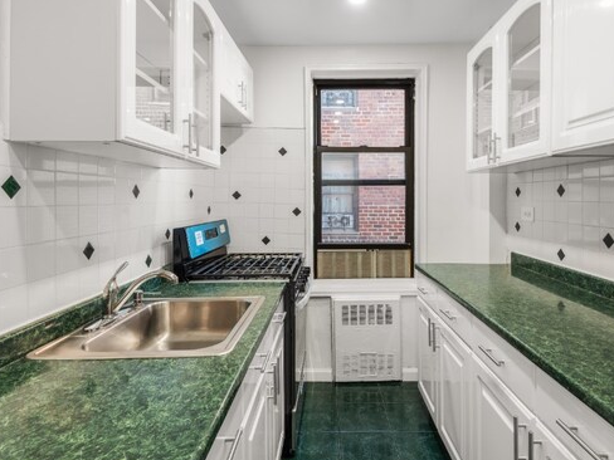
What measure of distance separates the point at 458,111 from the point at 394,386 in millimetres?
2045

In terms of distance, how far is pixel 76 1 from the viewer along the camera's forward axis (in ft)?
3.79

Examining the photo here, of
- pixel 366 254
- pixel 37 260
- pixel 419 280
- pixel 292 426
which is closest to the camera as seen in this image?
pixel 37 260

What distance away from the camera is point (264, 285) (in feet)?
6.90

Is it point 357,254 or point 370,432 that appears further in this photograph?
point 357,254

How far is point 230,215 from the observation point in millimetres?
3208

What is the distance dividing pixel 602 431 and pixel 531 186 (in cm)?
200

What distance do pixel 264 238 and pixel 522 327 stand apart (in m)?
2.10

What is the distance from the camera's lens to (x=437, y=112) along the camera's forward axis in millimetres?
3097

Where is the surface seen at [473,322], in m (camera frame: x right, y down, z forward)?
(0.67, 0.37, 1.69)

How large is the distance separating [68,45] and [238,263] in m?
1.72

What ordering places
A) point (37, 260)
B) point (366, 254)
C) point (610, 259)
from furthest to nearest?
point (366, 254) → point (610, 259) → point (37, 260)

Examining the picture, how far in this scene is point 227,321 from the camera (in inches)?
72.3

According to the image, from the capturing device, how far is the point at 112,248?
1765 mm

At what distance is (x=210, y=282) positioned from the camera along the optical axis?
218 cm

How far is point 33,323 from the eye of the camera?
127cm

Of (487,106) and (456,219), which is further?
(456,219)

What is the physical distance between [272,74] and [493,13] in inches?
60.6

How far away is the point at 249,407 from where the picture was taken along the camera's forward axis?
1.26 meters

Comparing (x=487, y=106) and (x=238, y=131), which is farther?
(x=238, y=131)

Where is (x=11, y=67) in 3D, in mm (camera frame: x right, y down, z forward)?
(-789, -438, 1176)

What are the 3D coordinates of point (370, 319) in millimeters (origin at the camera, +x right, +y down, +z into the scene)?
(452, 633, 2996)

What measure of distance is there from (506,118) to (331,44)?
156cm
